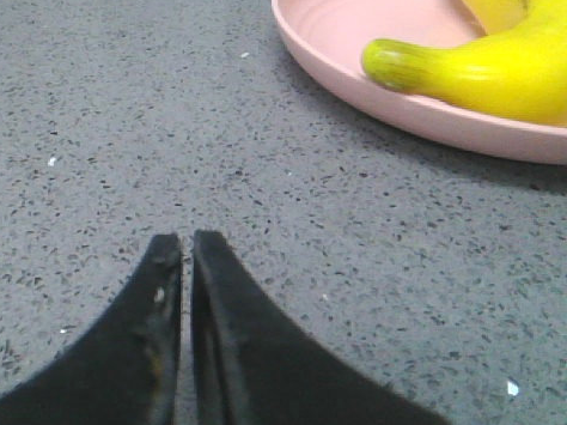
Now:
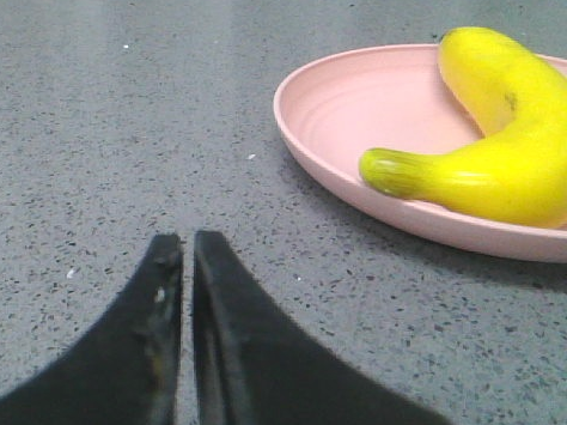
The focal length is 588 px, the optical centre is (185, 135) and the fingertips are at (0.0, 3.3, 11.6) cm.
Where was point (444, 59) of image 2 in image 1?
out of view
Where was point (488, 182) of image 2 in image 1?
[498, 77]
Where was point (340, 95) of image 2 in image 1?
out of view
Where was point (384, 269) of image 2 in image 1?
[378, 167]
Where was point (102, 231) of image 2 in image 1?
[87, 124]
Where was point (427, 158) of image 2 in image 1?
[435, 51]
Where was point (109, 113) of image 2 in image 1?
[95, 6]
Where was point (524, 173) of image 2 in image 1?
[537, 68]
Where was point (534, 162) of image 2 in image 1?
[548, 57]
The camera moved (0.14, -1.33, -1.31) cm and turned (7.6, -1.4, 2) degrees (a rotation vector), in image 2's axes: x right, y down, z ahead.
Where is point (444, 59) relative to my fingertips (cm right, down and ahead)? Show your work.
Match in image 1: out of view, so can't triangulate
Depth by eye ≈ 33.1 cm
Right of the camera = (x - centre x) × depth / focal length = (444 - 185) × 33.1 / 588 = 14.6 cm
Down from the camera = (y - centre y) × depth / focal length = (59 - 135) × 33.1 / 588 = -4.3 cm
Offset = (right, down, depth) - fingertips = (14.6, -4.3, 33.1) - (0.0, 3.3, 11.6) = (14.6, -7.6, 21.5) cm
Between the fingers? no
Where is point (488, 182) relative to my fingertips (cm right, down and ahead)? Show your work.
Match in image 1: (498, 77)
Lens distortion: small
Without the rotation = (498, 77) rotated by (-7.6, 1.4, -2) degrees = (514, 144)
Parallax in y = 144 - 182 = -38 px
Pixels from centre = 144 - 135 = 9 px
Depth = (focal length × move down - pixels from centre × move ahead) / parallax = (588 × (-1.33) - 9 × (-1.31)) / (-38) = (-782.04 - (-11.79)) / (-38) = -770.25 / (-38) = 20.3 cm
Right of the camera = (x - centre x) × depth / focal length = (488 - 185) × 20.3 / 588 = 10.5 cm
Down from the camera = (y - centre y) × depth / focal length = (182 - 135) × 20.3 / 588 = 1.6 cm
Offset = (right, down, depth) - fingertips = (10.5, 1.6, 20.3) - (0.0, 3.3, 11.6) = (10.5, -1.7, 8.7) cm
Between the fingers? no
